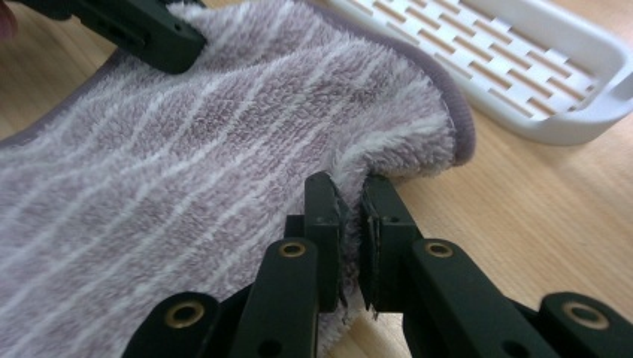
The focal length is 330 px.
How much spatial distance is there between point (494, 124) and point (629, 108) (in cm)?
4.8

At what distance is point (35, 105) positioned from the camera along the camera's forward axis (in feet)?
0.516

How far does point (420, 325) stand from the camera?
6.6 centimetres

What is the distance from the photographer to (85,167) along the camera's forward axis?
10.6cm

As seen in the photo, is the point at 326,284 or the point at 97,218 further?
the point at 97,218

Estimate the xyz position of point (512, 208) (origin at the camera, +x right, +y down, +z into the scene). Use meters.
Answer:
(0.078, 0.012, 0.127)

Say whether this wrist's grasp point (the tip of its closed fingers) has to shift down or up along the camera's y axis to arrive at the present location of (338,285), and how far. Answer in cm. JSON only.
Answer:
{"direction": "down", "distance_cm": 1.9}

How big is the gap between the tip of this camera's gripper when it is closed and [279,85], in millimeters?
49

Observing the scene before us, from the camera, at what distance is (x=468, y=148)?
96 millimetres

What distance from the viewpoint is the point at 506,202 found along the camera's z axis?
0.422 ft

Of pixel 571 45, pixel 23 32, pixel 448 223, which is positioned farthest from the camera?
pixel 23 32

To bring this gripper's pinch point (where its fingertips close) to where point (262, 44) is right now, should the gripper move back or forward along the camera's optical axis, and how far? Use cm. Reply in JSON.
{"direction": "forward", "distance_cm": 1.9}

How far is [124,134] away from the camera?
11.6cm

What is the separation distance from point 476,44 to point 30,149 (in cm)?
20.0

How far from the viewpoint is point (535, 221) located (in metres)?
0.125

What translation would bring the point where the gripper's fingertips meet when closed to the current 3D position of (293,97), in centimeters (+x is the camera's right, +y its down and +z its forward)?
(-1.7, -3.7, 0.8)

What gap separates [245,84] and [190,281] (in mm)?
74

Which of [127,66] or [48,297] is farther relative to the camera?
[127,66]

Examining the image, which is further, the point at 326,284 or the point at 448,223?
the point at 448,223

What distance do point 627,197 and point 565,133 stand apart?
3.4 cm

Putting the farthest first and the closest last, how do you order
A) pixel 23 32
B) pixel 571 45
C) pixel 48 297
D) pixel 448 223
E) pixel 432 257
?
pixel 23 32, pixel 571 45, pixel 448 223, pixel 48 297, pixel 432 257

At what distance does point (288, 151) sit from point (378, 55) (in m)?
0.047

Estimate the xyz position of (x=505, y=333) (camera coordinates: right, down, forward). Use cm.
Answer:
(2.8, 2.3, 4.8)

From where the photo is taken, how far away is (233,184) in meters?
0.103

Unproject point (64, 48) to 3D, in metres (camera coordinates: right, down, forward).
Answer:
(-0.135, -0.070, 0.174)

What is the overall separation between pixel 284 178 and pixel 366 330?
57 millimetres

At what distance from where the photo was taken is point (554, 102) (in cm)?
14.9
